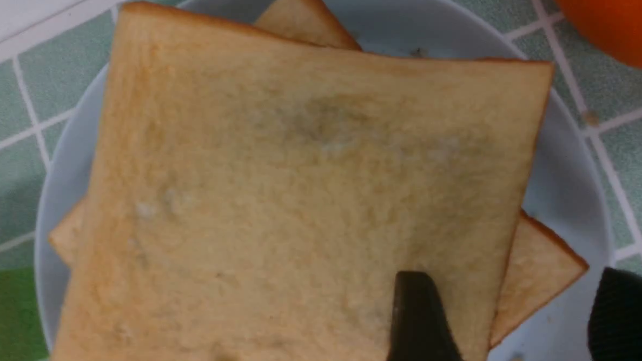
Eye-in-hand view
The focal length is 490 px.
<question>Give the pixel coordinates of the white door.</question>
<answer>no white door in this image</answer>
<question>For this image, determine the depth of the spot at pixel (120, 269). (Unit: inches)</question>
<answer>5</answer>
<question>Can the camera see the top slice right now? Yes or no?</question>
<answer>yes</answer>
